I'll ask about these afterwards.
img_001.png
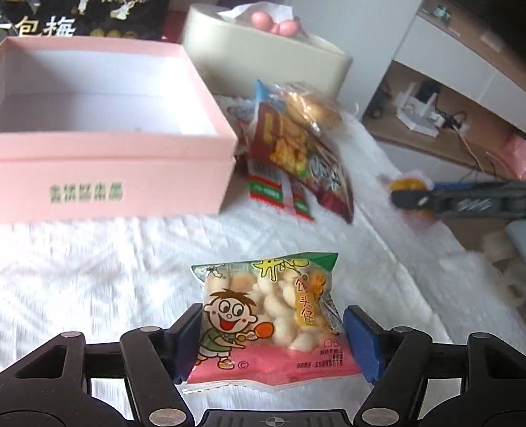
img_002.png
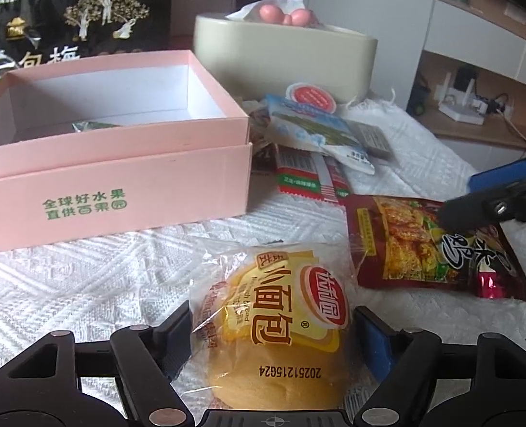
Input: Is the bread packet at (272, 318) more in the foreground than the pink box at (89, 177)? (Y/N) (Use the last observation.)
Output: Y
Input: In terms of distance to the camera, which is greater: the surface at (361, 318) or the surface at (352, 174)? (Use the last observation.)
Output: surface at (352, 174)
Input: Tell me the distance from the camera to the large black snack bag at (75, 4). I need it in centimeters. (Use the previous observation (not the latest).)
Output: 32.2
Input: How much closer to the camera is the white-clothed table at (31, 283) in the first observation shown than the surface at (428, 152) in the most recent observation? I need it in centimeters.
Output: 20.0
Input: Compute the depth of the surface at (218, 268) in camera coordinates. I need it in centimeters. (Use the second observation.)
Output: 13.4
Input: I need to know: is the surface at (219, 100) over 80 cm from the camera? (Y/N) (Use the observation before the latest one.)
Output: N
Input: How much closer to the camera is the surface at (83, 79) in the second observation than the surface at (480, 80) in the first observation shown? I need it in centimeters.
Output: 98.2
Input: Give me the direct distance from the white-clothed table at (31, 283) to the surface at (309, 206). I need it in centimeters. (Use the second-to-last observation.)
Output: 23.7
